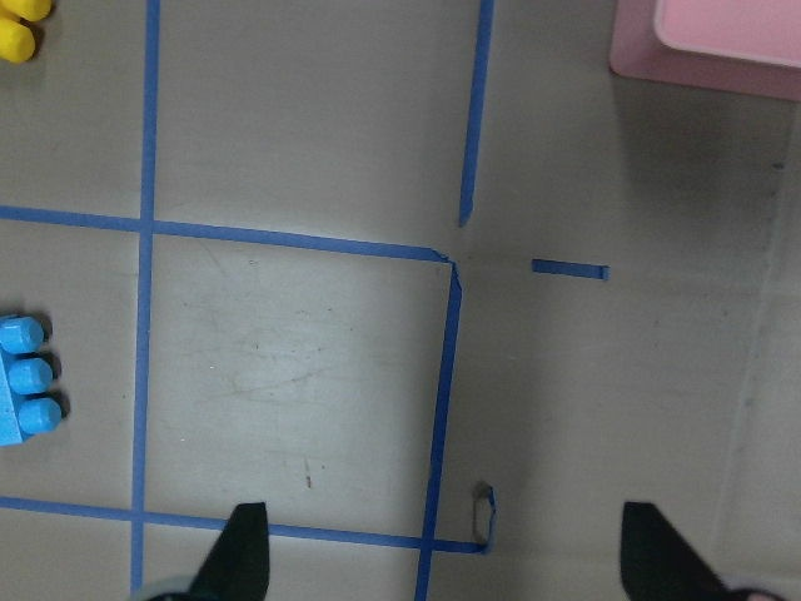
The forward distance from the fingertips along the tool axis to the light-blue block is 26.8cm.
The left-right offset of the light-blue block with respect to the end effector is 29.6cm to the left.
